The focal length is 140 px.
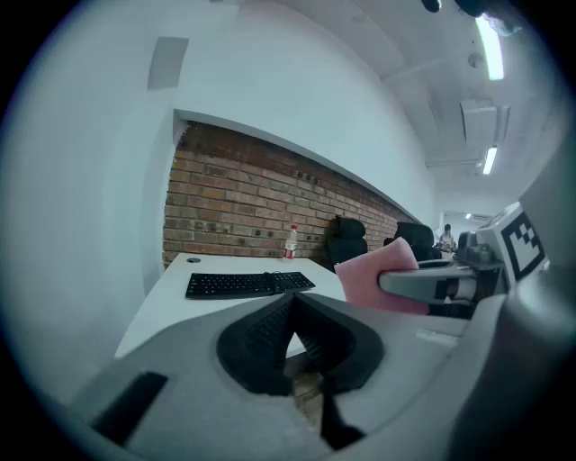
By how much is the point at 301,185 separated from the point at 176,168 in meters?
0.736

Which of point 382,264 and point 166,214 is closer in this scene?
point 382,264

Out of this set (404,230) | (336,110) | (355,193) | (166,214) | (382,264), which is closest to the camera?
(382,264)

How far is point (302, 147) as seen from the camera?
68.9 cm

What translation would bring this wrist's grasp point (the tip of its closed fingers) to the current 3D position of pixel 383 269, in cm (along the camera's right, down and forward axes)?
(10.5, -0.3, 3.5)

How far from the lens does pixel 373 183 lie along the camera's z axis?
3.424ft

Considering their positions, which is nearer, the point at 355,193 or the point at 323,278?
the point at 323,278

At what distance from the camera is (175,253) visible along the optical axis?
0.574m

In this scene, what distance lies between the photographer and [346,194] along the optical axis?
1097 millimetres

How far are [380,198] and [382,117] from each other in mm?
924

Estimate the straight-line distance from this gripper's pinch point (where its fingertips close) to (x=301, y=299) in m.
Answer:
0.011

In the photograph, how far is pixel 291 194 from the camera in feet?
2.799

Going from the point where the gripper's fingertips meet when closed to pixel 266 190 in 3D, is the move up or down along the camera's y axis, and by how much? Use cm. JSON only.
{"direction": "up", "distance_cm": 27.8}

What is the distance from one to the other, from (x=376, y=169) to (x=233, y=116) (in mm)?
1166

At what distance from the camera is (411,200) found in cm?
160.4

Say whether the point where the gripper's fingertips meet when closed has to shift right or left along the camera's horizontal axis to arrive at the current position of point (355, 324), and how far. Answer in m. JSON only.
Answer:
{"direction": "right", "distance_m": 0.023}

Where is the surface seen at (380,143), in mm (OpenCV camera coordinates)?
(851, -820, 1048)

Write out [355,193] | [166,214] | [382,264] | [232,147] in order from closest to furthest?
[382,264], [166,214], [232,147], [355,193]

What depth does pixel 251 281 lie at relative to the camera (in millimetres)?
446

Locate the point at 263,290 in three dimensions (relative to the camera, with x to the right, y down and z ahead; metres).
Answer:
(-0.092, 0.199, 0.409)

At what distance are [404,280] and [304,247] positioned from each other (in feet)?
2.760

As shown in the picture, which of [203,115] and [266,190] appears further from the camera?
[266,190]

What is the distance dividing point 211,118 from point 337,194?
3.156 feet

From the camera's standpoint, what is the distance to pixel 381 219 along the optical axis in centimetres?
144.9

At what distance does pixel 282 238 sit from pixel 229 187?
43.2 cm

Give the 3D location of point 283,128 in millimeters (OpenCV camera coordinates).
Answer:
(-41, -523, 614)

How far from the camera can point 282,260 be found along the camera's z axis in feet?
2.709
